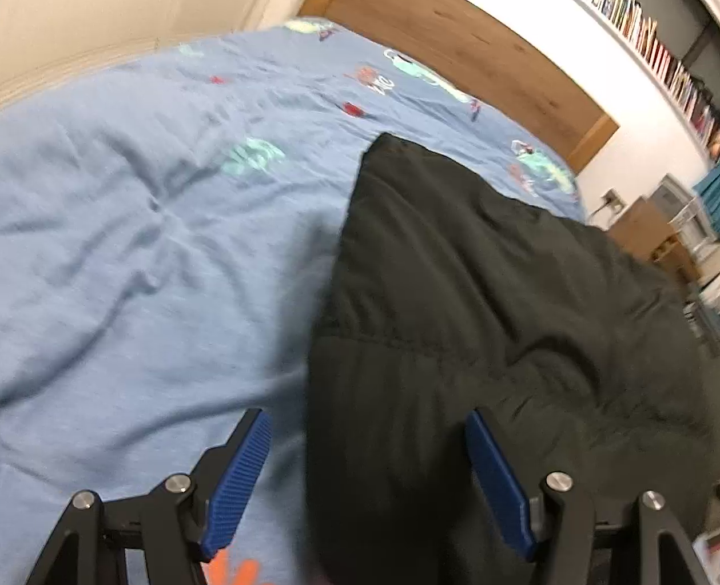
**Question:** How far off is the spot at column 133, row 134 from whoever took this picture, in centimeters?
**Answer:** 22.6 centimeters

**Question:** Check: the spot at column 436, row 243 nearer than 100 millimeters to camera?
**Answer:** no

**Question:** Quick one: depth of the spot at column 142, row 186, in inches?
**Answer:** 9.1 inches

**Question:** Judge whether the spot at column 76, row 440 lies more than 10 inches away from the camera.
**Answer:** no

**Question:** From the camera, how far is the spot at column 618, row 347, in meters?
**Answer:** 0.165 meters

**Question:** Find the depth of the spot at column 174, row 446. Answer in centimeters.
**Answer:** 14.8 centimeters

